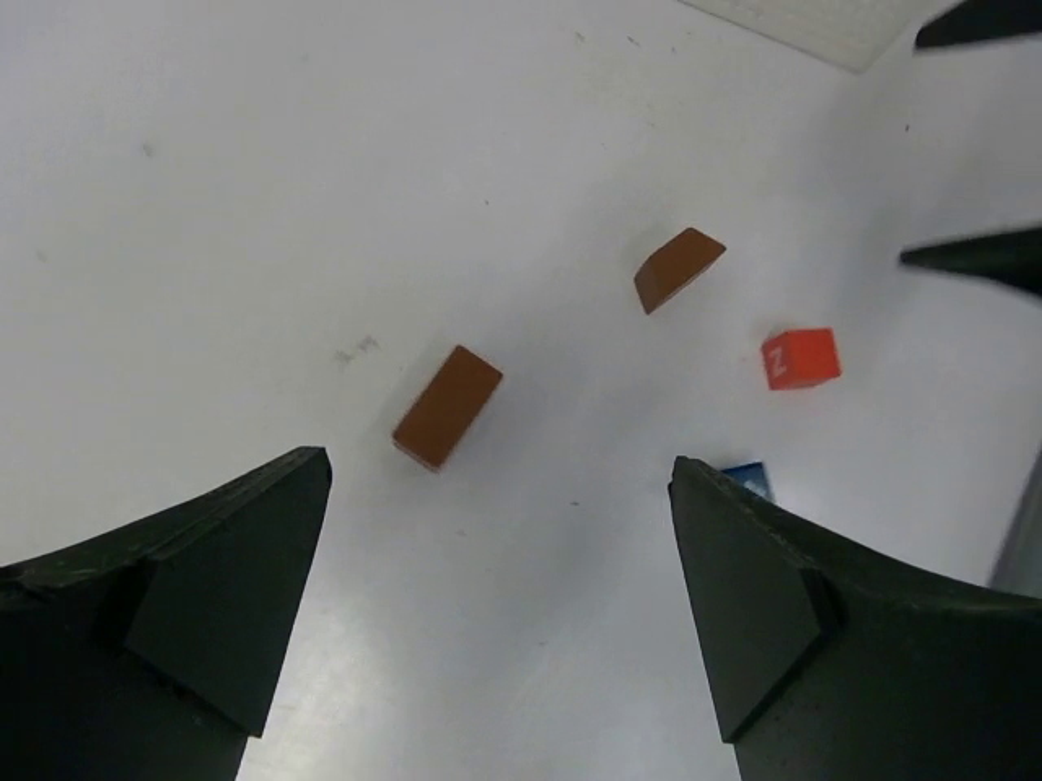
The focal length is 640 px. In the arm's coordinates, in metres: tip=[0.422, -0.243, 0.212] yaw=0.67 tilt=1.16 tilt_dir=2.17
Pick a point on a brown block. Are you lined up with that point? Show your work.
Brown block: at (446, 407)
Where the gripper would land if lowered vertically: (447, 526)
Offset right in the picture ≈ -0.004 m
Offset up in the picture ≈ 0.057 m
Picture right, in the arm's axes = (cos(yaw), sin(yaw)) = (cos(0.67), sin(0.67)) = (0.784, 0.621)
Picture up, in the arm's axes = (-sin(yaw), cos(yaw)) = (-0.621, 0.784)
Move = offset right × picture right + offset up × picture up = -0.004 × (0.784, 0.621) + 0.057 × (-0.621, 0.784) = (-0.039, 0.042) m
New position = tip + move = (0.422, -0.243) + (-0.039, 0.042) = (0.383, -0.201) m
Length of the move = √((-0.039)² + 0.042²) = 0.057 m
Lined up (within 0.02 m)? 0.057 ≥ 0.02, so no
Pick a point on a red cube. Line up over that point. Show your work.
Red cube: at (801, 358)
Where the gripper would land if lowered vertically: (447, 526)
Offset right in the picture ≈ 0.195 m
Offset up in the picture ≈ 0.095 m
Picture right, in the arm's axes = (cos(yaw), sin(yaw)) = (cos(0.67), sin(0.67)) = (0.784, 0.621)
Picture up, in the arm's axes = (-sin(yaw), cos(yaw)) = (-0.621, 0.784)
Move = offset right × picture right + offset up × picture up = 0.195 × (0.784, 0.621) + 0.095 × (-0.621, 0.784) = (0.094, 0.196) m
New position = tip + move = (0.422, -0.243) + (0.094, 0.196) = (0.516, -0.047) m
Length of the move = √(0.094² + 0.196²) = 0.217 m
Lined up to begin with (within 0.02 m)? 0.217 ≥ 0.02, so no
